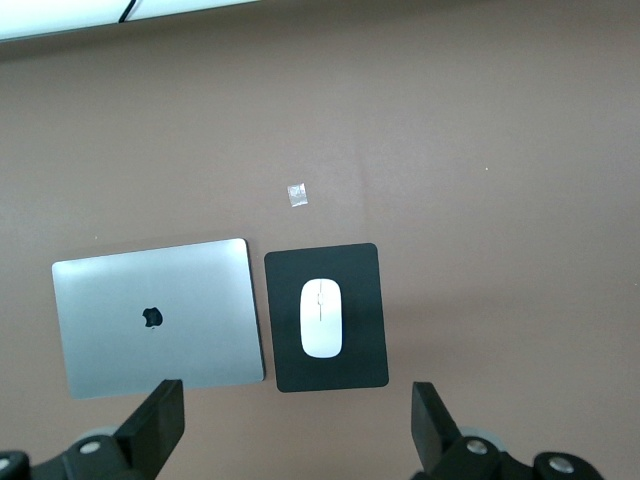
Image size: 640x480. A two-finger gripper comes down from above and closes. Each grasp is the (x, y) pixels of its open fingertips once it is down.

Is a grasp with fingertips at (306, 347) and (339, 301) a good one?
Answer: No

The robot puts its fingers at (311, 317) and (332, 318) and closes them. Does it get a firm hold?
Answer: No

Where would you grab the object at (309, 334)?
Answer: [[295, 318], [349, 317]]

